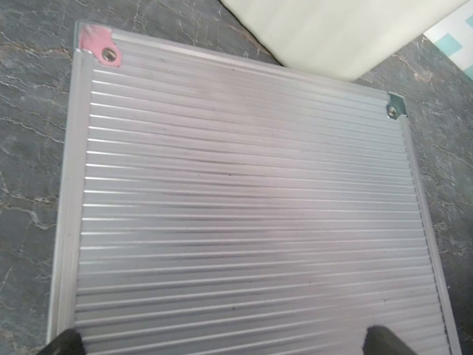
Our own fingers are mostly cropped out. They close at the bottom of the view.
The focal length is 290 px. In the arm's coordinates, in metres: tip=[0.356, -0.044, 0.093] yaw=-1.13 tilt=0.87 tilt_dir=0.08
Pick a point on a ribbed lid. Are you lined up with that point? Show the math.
Ribbed lid: at (243, 207)
Going straight down, the gripper lands at: (165, 321)
Gap right in the image ≈ 0.038 m
Gap up in the image ≈ 0.059 m
Image right, in the arm's axes = (cos(yaw), sin(yaw)) = (cos(-1.13), sin(-1.13)) = (0.427, -0.904)
Image up, in the arm's axes = (-sin(yaw), cos(yaw)) = (0.904, 0.427)
Move = gap right · image right + gap up · image up = 0.038 · (0.427, -0.904) + 0.059 · (0.904, 0.427) = (0.070, -0.009) m
Target = tip + move = (0.356, -0.044) + (0.070, -0.009) = (0.426, -0.053) m
Length of the move = √(0.070² + (-0.009)²) = 0.071 m
Lined up (within 0.02 m)? 0.071 ≥ 0.02, so no
